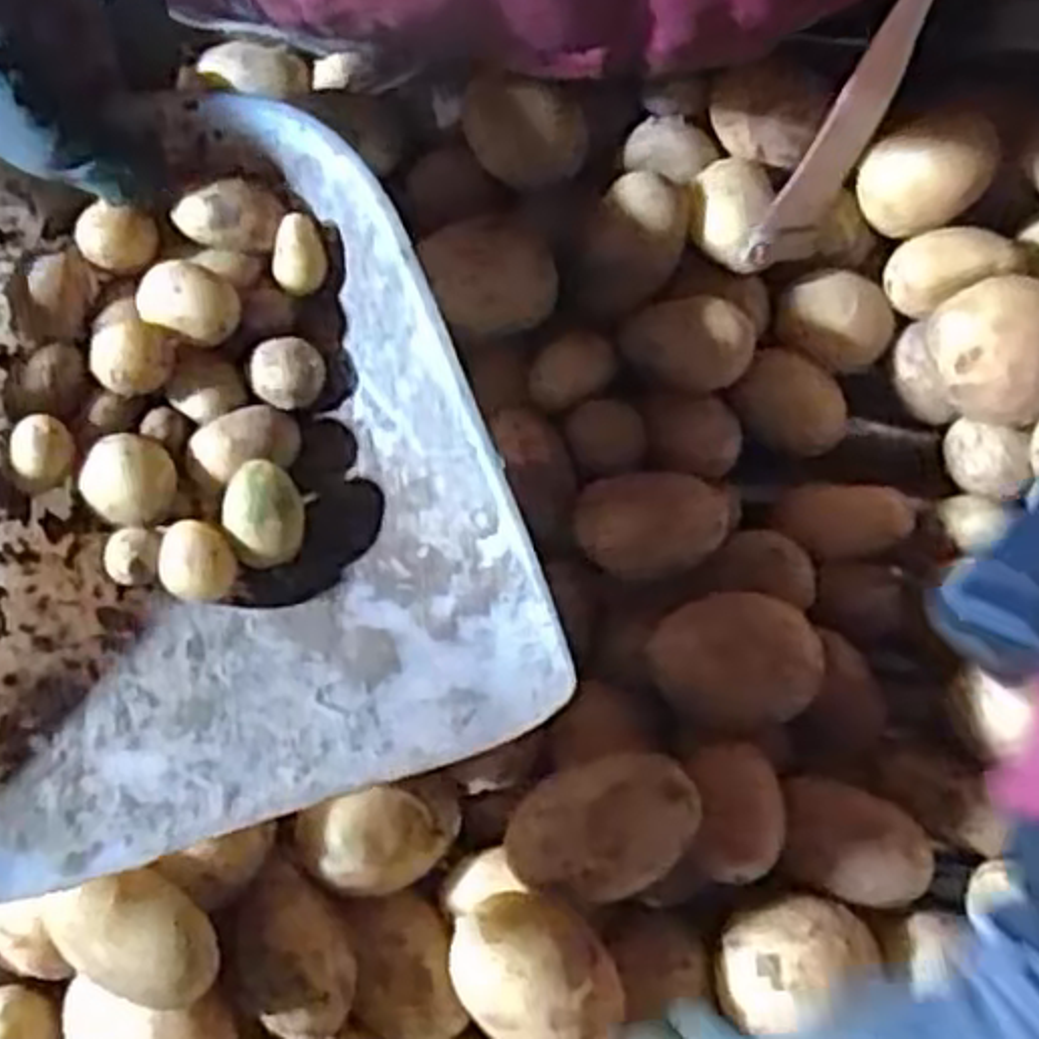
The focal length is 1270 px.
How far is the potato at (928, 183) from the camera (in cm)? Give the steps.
Edges: (856, 198), (1001, 146)
Real span ≈ 6.1 cm
Span in pixels = sqrt((1001 - 856)^2 + (198 - 146)^2) = 154 px
Distance from the camera = focal length * real span / span in pixels = 1270 * 6.1 / 154 = 50.3 cm
